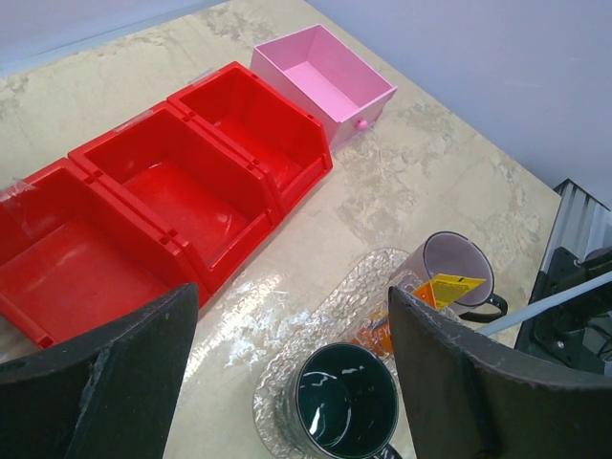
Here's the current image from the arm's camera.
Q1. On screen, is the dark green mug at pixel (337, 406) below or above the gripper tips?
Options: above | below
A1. below

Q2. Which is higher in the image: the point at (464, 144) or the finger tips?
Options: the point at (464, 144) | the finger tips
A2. the point at (464, 144)

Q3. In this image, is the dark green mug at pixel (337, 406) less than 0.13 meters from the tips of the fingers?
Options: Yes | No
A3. No

